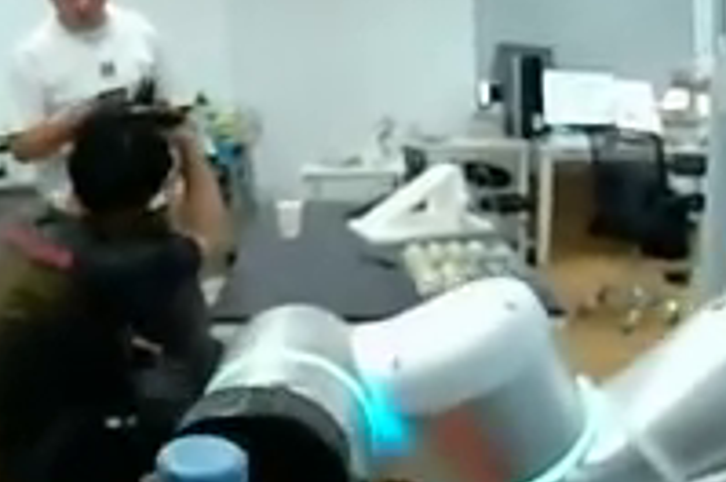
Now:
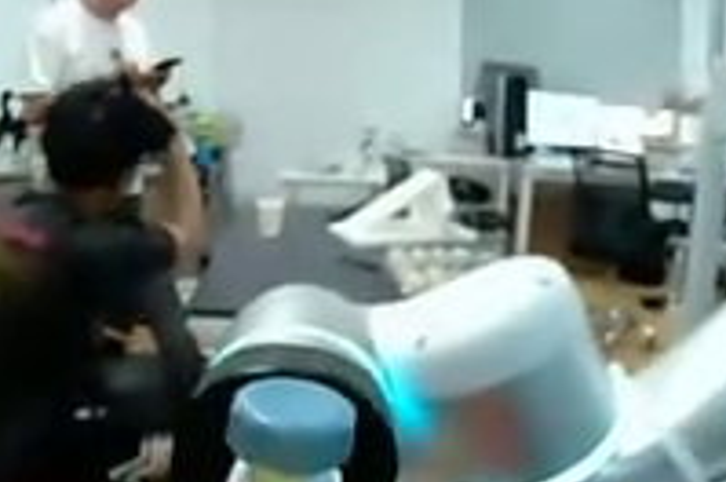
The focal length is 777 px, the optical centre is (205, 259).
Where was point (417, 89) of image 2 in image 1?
[433, 74]
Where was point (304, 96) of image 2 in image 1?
[321, 89]
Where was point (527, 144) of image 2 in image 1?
[544, 124]
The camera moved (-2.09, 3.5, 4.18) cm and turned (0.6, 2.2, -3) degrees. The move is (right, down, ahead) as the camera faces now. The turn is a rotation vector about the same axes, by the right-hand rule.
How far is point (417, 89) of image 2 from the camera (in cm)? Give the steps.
Same point in image 1: (433, 74)
Lens distortion: too large to triangulate
Depth by eye: about 483.0 cm
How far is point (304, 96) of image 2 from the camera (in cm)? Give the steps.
Same point in image 1: (321, 89)
Lens distortion: small
Corrected for the turn = (321, 89) rotated by (-0.6, -2.2, 3) degrees = (299, 104)
Shift in y = 104 - 96 = 8 px, too small to triangulate
Depth by eye: about 486.7 cm
